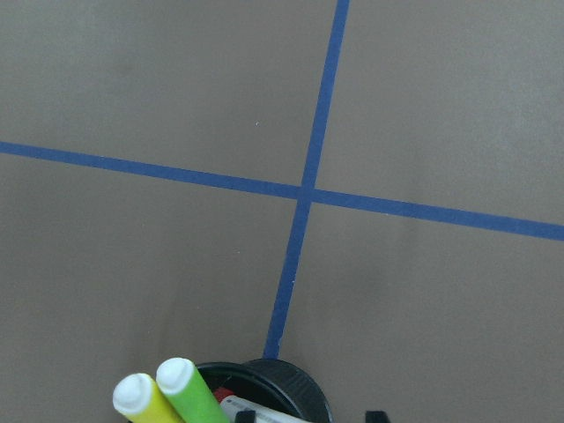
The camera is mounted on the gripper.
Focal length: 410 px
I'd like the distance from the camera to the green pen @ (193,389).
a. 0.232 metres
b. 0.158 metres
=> b
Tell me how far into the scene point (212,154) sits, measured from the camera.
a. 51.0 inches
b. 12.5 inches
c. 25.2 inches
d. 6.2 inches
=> b
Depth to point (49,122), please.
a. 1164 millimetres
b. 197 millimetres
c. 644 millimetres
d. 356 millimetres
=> d
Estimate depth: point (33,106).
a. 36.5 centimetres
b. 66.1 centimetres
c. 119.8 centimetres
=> a
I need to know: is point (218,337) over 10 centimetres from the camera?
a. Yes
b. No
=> a
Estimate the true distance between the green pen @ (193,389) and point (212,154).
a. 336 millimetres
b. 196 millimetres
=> b
